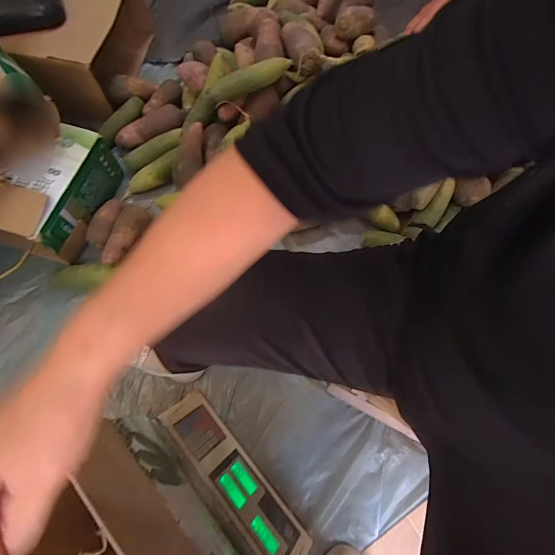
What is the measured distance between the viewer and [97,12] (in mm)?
825

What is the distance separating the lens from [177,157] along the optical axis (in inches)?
30.59

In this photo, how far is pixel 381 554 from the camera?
0.581m

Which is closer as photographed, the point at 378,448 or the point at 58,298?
the point at 378,448

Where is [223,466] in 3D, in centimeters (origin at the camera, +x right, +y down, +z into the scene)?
(-9.5, 33.4, 57.9)

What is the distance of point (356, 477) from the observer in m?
0.623

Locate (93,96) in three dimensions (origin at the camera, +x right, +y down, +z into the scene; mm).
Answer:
(-470, -462, 834)

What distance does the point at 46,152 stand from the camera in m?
0.690

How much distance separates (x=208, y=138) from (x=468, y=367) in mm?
771

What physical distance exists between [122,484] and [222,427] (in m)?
0.317

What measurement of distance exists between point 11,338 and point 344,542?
782 mm

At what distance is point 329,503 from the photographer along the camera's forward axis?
23.86 inches

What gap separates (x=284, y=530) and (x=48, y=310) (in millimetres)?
651

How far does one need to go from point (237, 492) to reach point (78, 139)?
779 mm

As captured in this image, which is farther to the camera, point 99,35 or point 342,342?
point 99,35

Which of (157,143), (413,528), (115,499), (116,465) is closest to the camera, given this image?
(115,499)

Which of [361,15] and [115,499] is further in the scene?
[361,15]

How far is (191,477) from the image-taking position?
521 millimetres

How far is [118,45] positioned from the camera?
0.884 metres

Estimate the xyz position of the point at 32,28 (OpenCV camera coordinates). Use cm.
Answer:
(-58.0, -58.9, 77.5)

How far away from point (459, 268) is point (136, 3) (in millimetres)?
1122

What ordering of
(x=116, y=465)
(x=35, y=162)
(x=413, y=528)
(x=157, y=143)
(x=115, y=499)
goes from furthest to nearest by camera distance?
(x=157, y=143) > (x=35, y=162) > (x=413, y=528) > (x=116, y=465) > (x=115, y=499)

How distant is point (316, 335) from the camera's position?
318 mm
